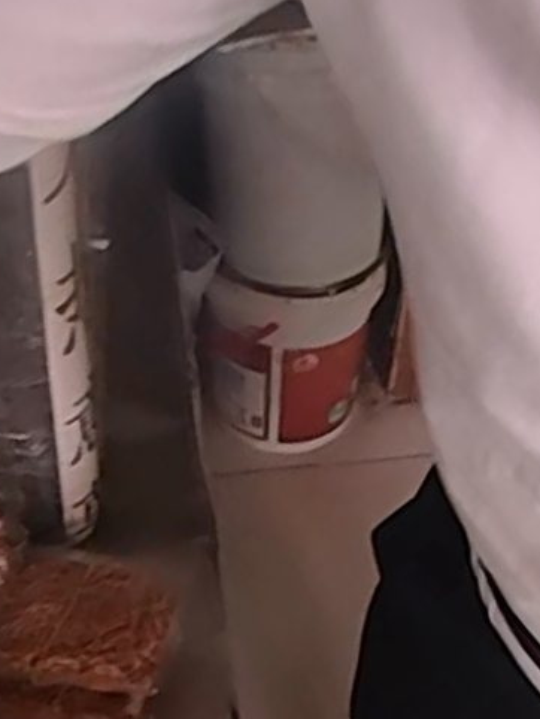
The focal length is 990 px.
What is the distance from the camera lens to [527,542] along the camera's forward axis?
14.42 inches

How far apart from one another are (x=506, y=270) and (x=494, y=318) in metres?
0.022

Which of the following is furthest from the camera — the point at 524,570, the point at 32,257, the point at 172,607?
the point at 172,607

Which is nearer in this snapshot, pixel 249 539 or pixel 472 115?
pixel 472 115

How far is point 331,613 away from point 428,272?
1.229 m

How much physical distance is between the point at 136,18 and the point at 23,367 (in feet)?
1.137

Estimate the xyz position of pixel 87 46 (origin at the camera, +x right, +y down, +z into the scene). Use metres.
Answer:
(-0.042, -0.071, 0.231)

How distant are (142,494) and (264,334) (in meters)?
0.925

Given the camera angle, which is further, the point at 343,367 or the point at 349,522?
the point at 343,367

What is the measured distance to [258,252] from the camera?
4.978 feet

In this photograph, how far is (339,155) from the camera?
1.484 m

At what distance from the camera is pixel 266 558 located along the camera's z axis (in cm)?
151.9

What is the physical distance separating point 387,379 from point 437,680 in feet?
4.736

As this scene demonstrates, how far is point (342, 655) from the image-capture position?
1.410 metres

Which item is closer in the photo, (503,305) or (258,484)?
(503,305)

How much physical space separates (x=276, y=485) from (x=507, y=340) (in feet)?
4.663

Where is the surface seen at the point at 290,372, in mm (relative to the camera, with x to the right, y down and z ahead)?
(36, 24, 1744)

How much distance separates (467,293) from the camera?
280 mm

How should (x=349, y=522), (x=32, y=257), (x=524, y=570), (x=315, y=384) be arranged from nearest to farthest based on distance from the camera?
(x=524, y=570) → (x=32, y=257) → (x=349, y=522) → (x=315, y=384)

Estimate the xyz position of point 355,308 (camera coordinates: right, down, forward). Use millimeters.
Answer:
(147, -87, 1688)

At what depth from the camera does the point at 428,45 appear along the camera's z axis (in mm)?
217

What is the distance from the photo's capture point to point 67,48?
0.748 feet

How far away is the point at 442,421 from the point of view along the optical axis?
368mm
